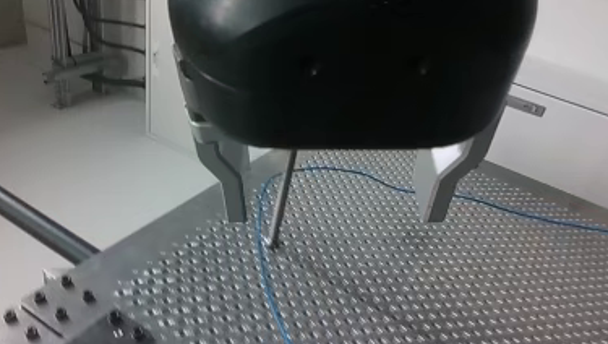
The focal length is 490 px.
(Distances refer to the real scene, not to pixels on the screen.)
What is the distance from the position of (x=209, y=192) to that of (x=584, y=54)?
1.041 m

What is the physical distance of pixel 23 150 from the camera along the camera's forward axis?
1835mm

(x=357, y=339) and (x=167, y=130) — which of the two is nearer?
(x=357, y=339)

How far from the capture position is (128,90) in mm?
2354

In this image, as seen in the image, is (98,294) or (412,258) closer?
(98,294)

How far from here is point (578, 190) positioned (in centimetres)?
127.7

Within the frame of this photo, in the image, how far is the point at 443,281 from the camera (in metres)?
0.603

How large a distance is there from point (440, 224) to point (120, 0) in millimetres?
1875

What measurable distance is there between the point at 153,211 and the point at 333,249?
46.65 inches

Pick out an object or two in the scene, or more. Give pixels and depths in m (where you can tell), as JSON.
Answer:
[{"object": "upright post", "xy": [279, 203], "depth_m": 0.565}, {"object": "thin blue cable", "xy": [271, 301]}]

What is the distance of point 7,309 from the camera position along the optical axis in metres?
0.448

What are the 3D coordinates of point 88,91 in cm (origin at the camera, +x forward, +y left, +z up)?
(230.9, 100.6, 37.4)

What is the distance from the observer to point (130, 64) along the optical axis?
2.244 meters

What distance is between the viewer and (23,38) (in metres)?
2.690

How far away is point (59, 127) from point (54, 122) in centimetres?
4.7

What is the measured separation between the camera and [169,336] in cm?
45.9

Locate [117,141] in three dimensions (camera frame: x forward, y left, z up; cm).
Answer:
(199.4, 75.4, 12.1)

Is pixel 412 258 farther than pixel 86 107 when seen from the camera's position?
No
